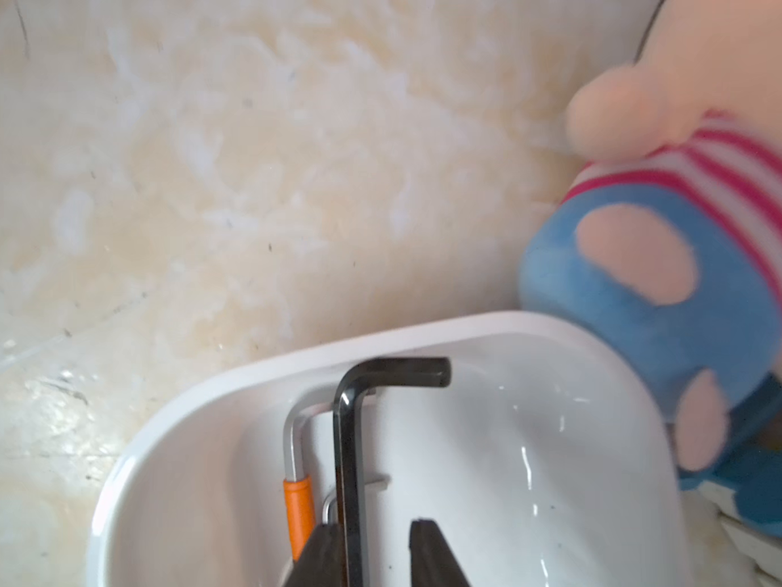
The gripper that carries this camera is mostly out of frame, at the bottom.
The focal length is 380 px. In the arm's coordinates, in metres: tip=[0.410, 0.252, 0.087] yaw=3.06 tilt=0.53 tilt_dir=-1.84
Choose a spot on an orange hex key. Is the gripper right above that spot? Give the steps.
Orange hex key: at (297, 507)
Going straight down, the gripper lands at: (361, 478)
Offset right in the picture ≈ -0.025 m
Offset up in the picture ≈ -0.008 m
Picture right, in the arm's axes = (cos(yaw), sin(yaw)) = (cos(3.06), sin(3.06)) = (-0.997, 0.082)
Picture up, in the arm's axes = (-sin(yaw), cos(yaw)) = (-0.082, -0.997)
Move = offset right × picture right + offset up × picture up = -0.025 × (-0.997, 0.082) + (-0.008) × (-0.082, -0.997) = (0.026, 0.006) m
Target = tip + move = (0.410, 0.252) + (0.026, 0.006) = (0.436, 0.258) m
Distance to move = √(0.026² + 0.006²) = 0.027 m
Lined up (within 0.02 m)? 0.027 ≥ 0.02, so no
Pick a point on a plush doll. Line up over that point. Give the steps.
Plush doll: at (679, 265)
Going straight down, the gripper lands at: (361, 478)
Offset right in the picture ≈ 0.080 m
Offset up in the picture ≈ 0.070 m
Picture right, in the arm's axes = (cos(yaw), sin(yaw)) = (cos(3.06), sin(3.06)) = (-0.997, 0.082)
Picture up, in the arm's axes = (-sin(yaw), cos(yaw)) = (-0.082, -0.997)
Move = offset right × picture right + offset up × picture up = 0.080 × (-0.997, 0.082) + 0.070 × (-0.082, -0.997) = (-0.085, -0.063) m
Target = tip + move = (0.410, 0.252) + (-0.085, -0.063) = (0.325, 0.189) m
Distance to move = √((-0.085)² + (-0.063)²) = 0.106 m
Lined up before the move (within 0.02 m)? 0.106 ≥ 0.02, so no
